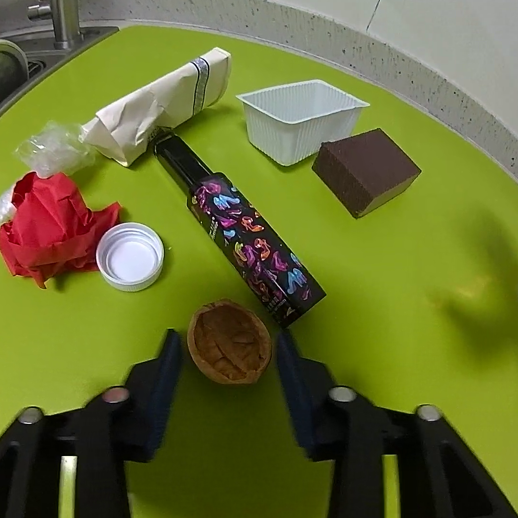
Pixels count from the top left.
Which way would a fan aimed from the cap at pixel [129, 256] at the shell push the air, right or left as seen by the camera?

right

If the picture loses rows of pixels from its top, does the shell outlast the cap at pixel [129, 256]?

yes

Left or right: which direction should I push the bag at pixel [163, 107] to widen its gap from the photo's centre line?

left

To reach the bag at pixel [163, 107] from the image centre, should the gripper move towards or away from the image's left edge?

towards

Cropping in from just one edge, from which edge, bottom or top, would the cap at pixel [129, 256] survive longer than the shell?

bottom

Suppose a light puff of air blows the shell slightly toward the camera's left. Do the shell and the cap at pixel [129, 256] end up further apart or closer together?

closer together

